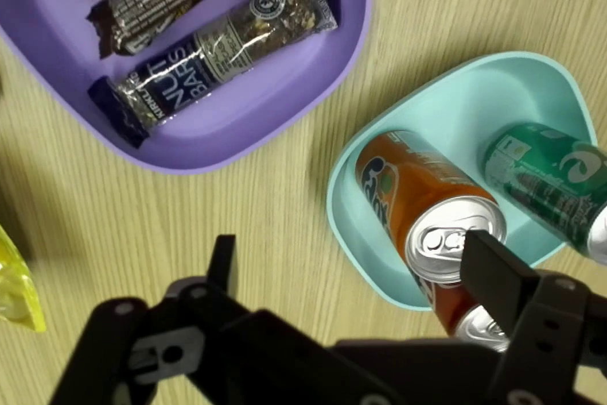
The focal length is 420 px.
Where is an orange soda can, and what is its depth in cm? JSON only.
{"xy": [431, 204], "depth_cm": 21.0}
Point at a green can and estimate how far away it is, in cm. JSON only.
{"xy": [567, 181], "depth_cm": 24.0}
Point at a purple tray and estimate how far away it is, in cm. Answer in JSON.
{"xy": [220, 130], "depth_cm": 28.3}
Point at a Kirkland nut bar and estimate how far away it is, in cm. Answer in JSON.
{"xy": [263, 24], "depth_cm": 23.3}
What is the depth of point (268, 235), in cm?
33.3
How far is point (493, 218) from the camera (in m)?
0.22
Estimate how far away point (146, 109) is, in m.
0.25
